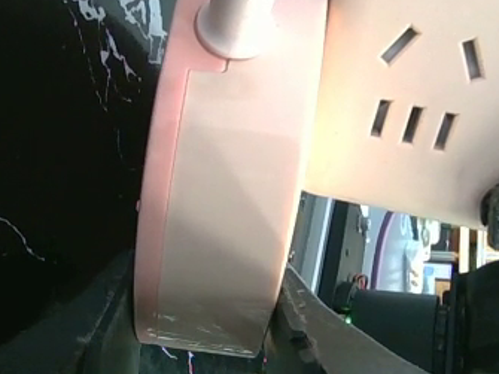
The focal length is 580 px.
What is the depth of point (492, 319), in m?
0.30
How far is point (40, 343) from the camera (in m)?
0.09
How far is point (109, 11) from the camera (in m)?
0.16
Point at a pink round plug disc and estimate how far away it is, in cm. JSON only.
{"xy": [222, 152], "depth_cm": 10.3}
